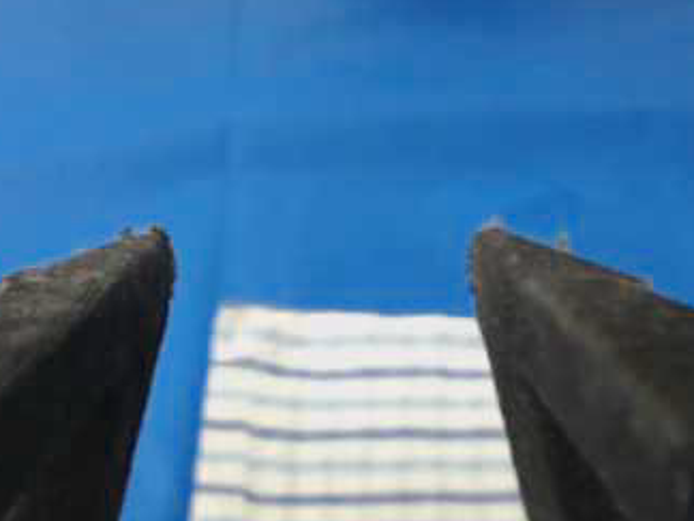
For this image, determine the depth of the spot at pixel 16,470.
Roughly 11 centimeters.
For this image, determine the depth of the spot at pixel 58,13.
Roughly 70 centimeters.
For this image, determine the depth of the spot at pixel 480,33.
Roughly 67 centimeters.
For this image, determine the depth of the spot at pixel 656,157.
Roughly 61 centimeters.
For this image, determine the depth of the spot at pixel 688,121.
Roughly 62 centimeters.
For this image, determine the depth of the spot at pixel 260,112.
Roughly 64 centimeters.
